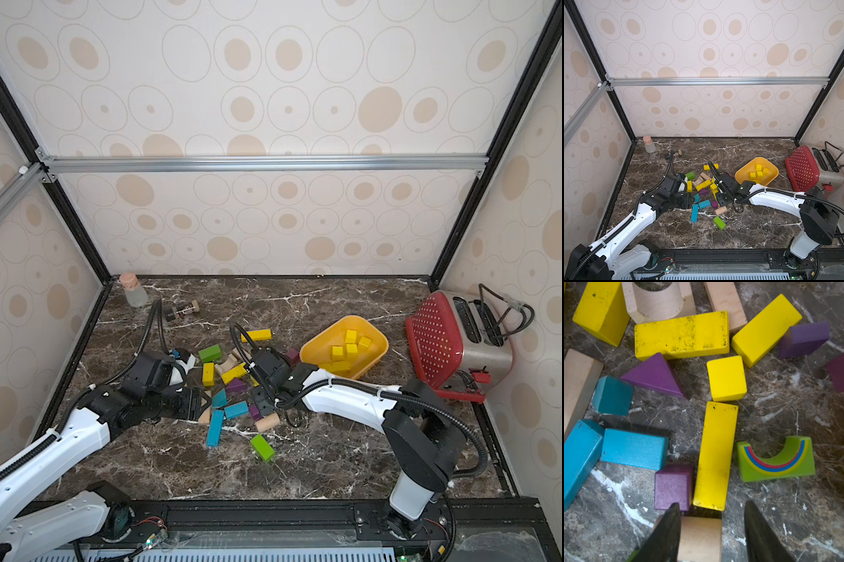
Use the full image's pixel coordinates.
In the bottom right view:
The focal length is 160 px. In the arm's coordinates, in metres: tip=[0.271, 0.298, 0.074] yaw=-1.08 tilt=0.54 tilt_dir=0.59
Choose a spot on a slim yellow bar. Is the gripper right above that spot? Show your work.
Slim yellow bar: pixel (715, 454)
Where the gripper would land: (716, 484)
Error right in the picture: about 0.000 m
Error up in the picture: about 0.025 m
Picture right, in the arm's axes = (cos(yaw), sin(yaw)) = (cos(-1.08), sin(-1.08)) = (0.471, -0.882)
Picture up, in the arm's axes = (-sin(yaw), cos(yaw)) = (0.882, 0.471)
Move = error right * picture right + error up * picture up = 0.000 * (0.471, -0.882) + 0.025 * (0.882, 0.471) = (0.022, 0.012) m
Target = tip + move = (0.271, 0.298) + (0.022, 0.012) = (0.293, 0.310) m
Distance to move = sqrt(0.022^2 + 0.012^2) = 0.025 m
Lined up (within 0.02 m)? 0.025 >= 0.02, so no
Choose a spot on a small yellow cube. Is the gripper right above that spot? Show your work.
Small yellow cube: pixel (726, 378)
Where the gripper would land: (716, 484)
Error right in the picture: about 0.009 m
Error up in the picture: about 0.086 m
Picture right, in the arm's axes = (cos(yaw), sin(yaw)) = (cos(-1.08), sin(-1.08)) = (0.471, -0.882)
Picture up, in the arm's axes = (-sin(yaw), cos(yaw)) = (0.882, 0.471)
Move = error right * picture right + error up * picture up = 0.009 * (0.471, -0.882) + 0.086 * (0.882, 0.471) = (0.080, 0.033) m
Target = tip + move = (0.271, 0.298) + (0.080, 0.033) = (0.351, 0.331) m
Distance to move = sqrt(0.080^2 + 0.033^2) = 0.087 m
Lined up (within 0.02 m)? 0.087 >= 0.02, so no
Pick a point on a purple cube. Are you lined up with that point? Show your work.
Purple cube: pixel (672, 487)
Where the gripper would land: (716, 484)
Error right in the picture: about -0.035 m
Error up in the picture: about 0.002 m
Picture right, in the arm's axes = (cos(yaw), sin(yaw)) = (cos(-1.08), sin(-1.08)) = (0.471, -0.882)
Picture up, in the arm's axes = (-sin(yaw), cos(yaw)) = (0.882, 0.471)
Move = error right * picture right + error up * picture up = -0.035 * (0.471, -0.882) + 0.002 * (0.882, 0.471) = (-0.015, 0.032) m
Target = tip + move = (0.271, 0.298) + (-0.015, 0.032) = (0.256, 0.330) m
Distance to move = sqrt((-0.015)^2 + 0.032^2) = 0.035 m
Lined up (within 0.02 m)? 0.035 >= 0.02, so no
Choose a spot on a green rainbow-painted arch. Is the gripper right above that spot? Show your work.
Green rainbow-painted arch: pixel (776, 461)
Where the gripper would land: (716, 484)
Error right in the picture: about 0.052 m
Error up in the picture: about 0.021 m
Picture right, in the arm's axes = (cos(yaw), sin(yaw)) = (cos(-1.08), sin(-1.08)) = (0.471, -0.882)
Picture up, in the arm's axes = (-sin(yaw), cos(yaw)) = (0.882, 0.471)
Move = error right * picture right + error up * picture up = 0.052 * (0.471, -0.882) + 0.021 * (0.882, 0.471) = (0.043, -0.036) m
Target = tip + move = (0.271, 0.298) + (0.043, -0.036) = (0.314, 0.262) m
Distance to move = sqrt(0.043^2 + (-0.036)^2) = 0.056 m
Lined up (within 0.02 m)? 0.056 >= 0.02, so no
